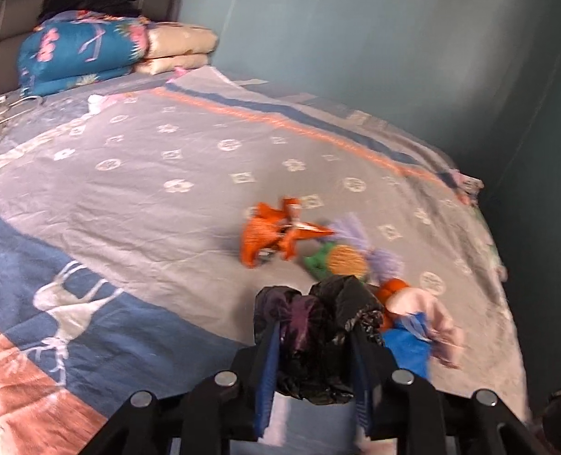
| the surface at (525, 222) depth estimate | 92.4 centimeters. |
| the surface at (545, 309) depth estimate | 59.4 centimeters. |
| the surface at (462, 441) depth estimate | 4.9 centimeters. |
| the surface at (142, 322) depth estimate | 24.0 centimeters. |
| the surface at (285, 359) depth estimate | 12.0 centimeters. |
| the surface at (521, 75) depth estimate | 98.4 centimeters. |
